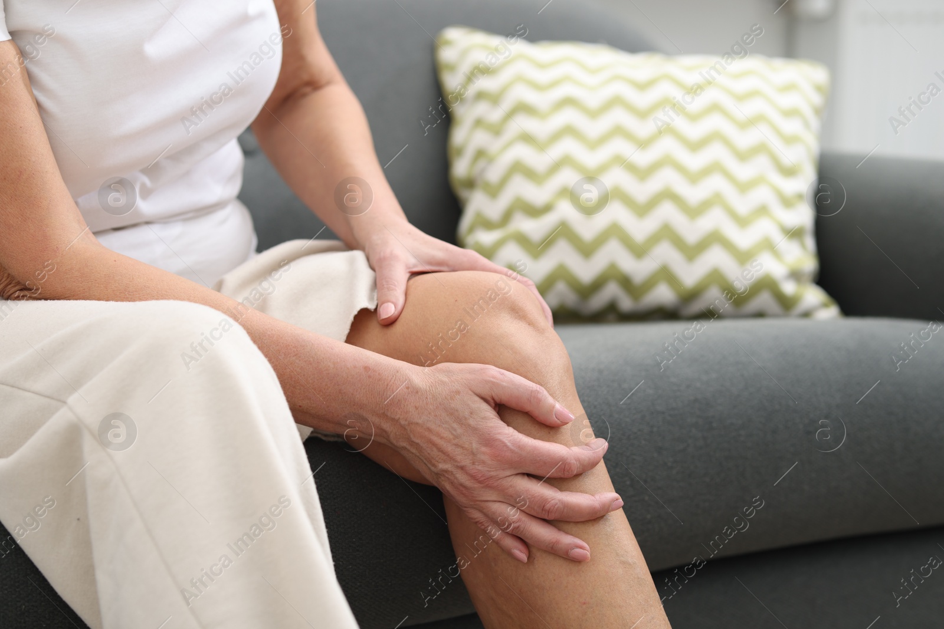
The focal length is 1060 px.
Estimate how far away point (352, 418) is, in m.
0.704
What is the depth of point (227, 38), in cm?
81.1
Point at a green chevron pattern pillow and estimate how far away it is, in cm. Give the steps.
Pixel: (639, 174)
Opposite edges: (429, 122), (812, 224)
Apparent size = √((812 − 429)² + (224 − 122)²) = 396 px
Physical size ≈ 43.0 cm
Depth = focal length × physical size ÷ apparent size = 1060 × 43.0 ÷ 396 = 115.1 cm
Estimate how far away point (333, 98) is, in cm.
98.0
